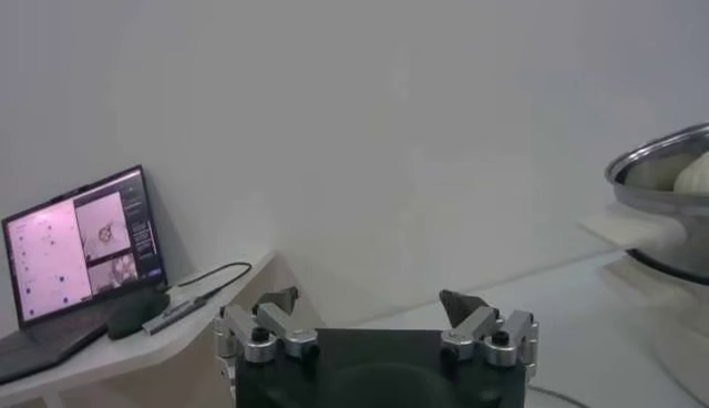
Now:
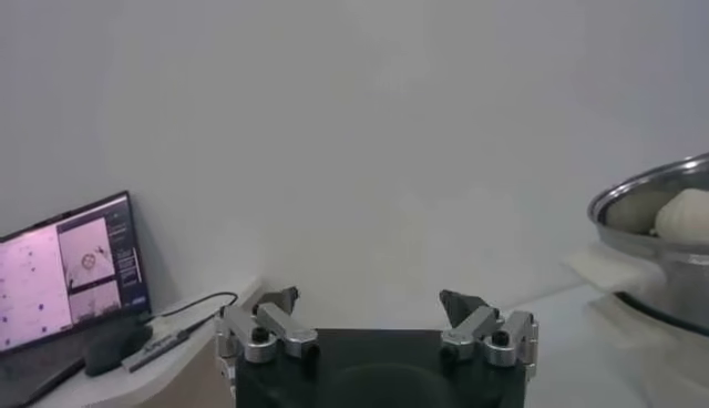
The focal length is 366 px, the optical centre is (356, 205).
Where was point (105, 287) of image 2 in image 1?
[122, 260]
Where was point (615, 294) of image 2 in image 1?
[629, 252]
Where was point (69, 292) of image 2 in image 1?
[88, 264]
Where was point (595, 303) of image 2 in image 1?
[609, 266]
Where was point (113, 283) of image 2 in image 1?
[130, 255]
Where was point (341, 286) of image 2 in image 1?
[353, 257]
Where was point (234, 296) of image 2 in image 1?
[248, 266]
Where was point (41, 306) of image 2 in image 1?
[62, 278]
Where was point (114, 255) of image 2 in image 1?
[130, 228]
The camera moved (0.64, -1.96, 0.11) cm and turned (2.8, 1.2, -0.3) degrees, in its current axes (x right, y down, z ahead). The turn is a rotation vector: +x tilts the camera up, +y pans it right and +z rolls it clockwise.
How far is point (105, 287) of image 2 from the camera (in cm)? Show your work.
In image 1: (122, 260)
Lens distortion: small
Corrected for the turn = (122, 260) rotated by (-2.8, -1.2, 0.3) degrees = (109, 278)
Parallax in y = 278 − 287 = -9 px, too small to triangulate
Depth by eye ≈ 72.7 cm
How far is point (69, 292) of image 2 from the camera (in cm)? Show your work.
In image 1: (88, 264)
Lens distortion: small
Corrected for the turn = (88, 264) rotated by (-2.8, -1.2, 0.3) degrees = (73, 282)
Parallax in y = 282 − 292 = -10 px
Pixels from centre = 282 − 205 = 77 px
Depth = (focal length × move down − pixels from centre × move ahead) / parallax = (366 × (-1.96) − 77 × 0.11) / (-10) = (-717.36 − 8.47) / (-10) = -725.83 / (-10) = 72.6 cm
